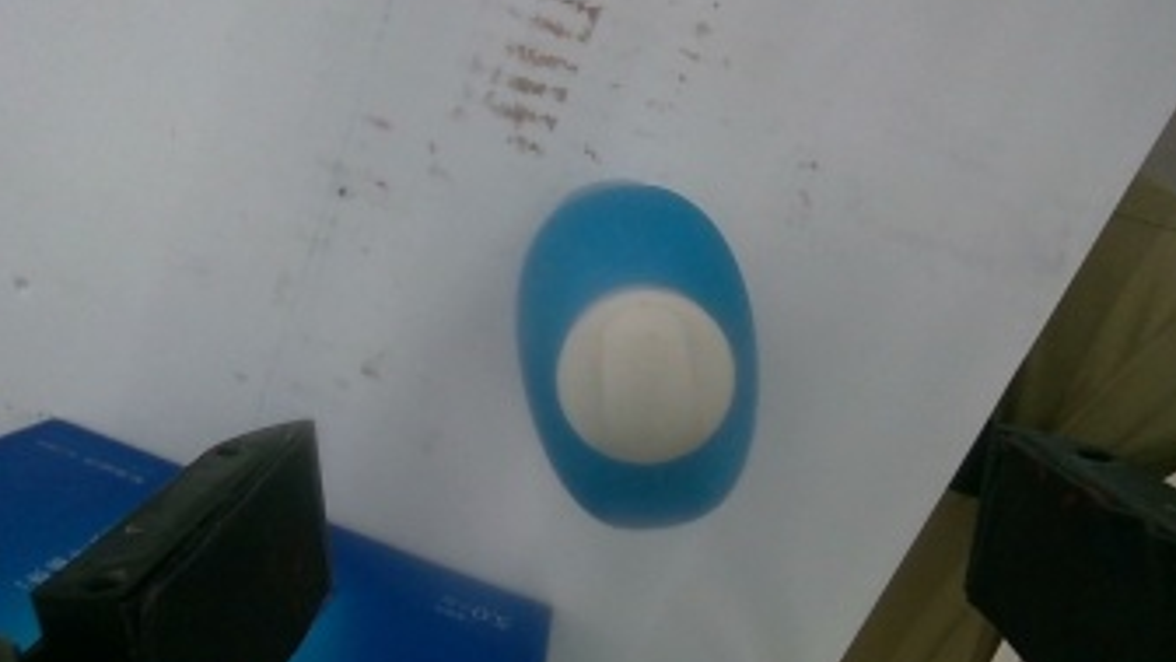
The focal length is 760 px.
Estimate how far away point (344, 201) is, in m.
0.317
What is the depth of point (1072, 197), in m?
0.311
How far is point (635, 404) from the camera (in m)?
0.134
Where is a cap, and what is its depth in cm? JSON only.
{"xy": [642, 376], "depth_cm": 13.2}
